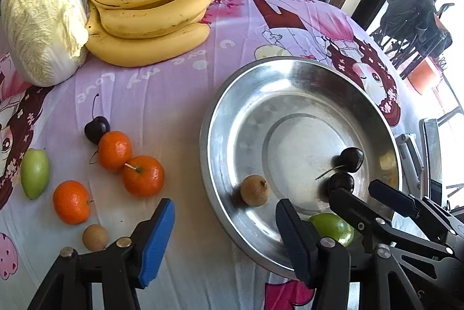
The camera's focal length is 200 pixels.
**Question:** Sweeping your eyes right to left across the picture, which one do you see second, the small brown round fruit seen at (253, 189) or the green fruit seen at (329, 224)?
(A) the green fruit
(B) the small brown round fruit
**Answer:** B

**Question:** Suppose the robot picks up the green fruit seen at (329, 224), then the small brown round fruit seen at (253, 189). Which way does its hand move between the picks, right or left?
(A) left
(B) right
**Answer:** A

